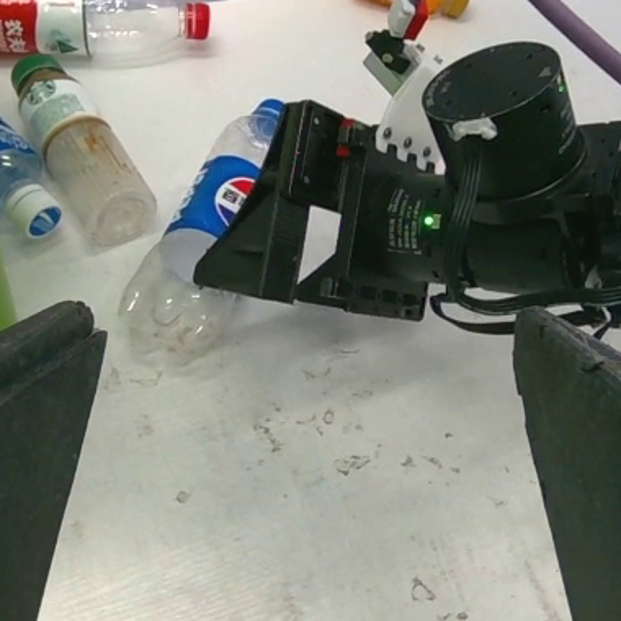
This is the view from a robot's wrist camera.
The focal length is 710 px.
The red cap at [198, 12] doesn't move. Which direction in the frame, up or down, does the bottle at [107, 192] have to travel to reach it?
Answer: Up
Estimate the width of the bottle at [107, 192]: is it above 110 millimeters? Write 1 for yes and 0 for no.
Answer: 0
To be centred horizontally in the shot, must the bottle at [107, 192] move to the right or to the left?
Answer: Right
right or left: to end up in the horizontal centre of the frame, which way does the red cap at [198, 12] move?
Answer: Right
